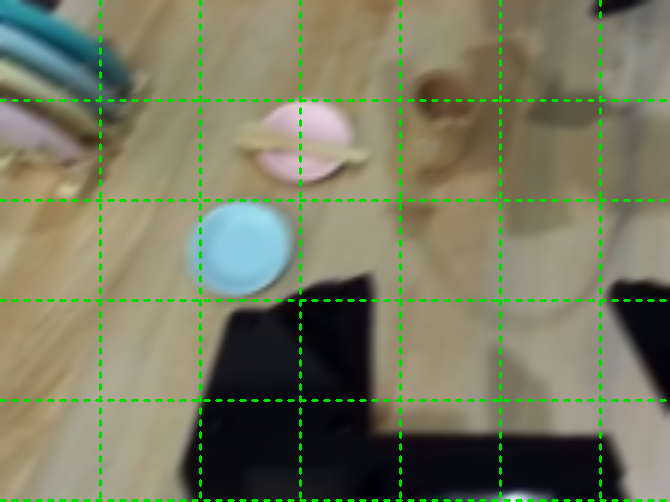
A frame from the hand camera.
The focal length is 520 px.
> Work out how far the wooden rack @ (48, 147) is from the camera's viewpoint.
Roughly 40.3 cm.
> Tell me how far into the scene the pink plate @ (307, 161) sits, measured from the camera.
Roughly 44.6 cm.
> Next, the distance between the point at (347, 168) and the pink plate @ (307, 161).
Roughly 3.5 cm.
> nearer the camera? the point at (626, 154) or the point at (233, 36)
The point at (626, 154).
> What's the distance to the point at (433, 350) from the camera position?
Roughly 38.8 cm.
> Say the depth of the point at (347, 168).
Roughly 44.9 cm.
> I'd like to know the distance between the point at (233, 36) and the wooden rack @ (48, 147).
Roughly 20.2 cm.
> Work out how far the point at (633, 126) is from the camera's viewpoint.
Roughly 45.2 cm.
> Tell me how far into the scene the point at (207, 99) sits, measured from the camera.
Roughly 48.3 cm.
